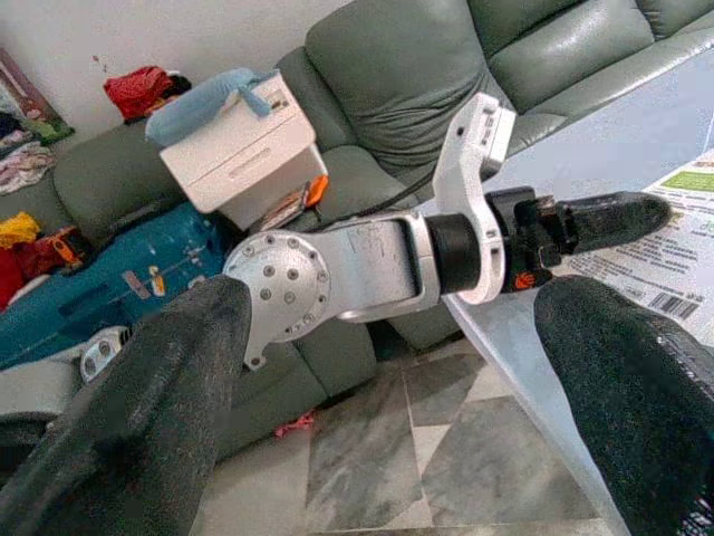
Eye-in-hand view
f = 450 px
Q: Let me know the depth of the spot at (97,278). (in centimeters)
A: About 101.3 cm from the camera.
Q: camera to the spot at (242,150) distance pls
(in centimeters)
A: 109.1 cm from the camera.
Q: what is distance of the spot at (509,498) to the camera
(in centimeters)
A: Approximately 84.4 cm.
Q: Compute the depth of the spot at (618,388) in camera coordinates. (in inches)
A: Roughly 2.9 in from the viewpoint.
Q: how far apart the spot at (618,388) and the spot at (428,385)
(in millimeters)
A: Estimated: 1063 mm.
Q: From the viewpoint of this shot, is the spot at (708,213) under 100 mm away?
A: No.
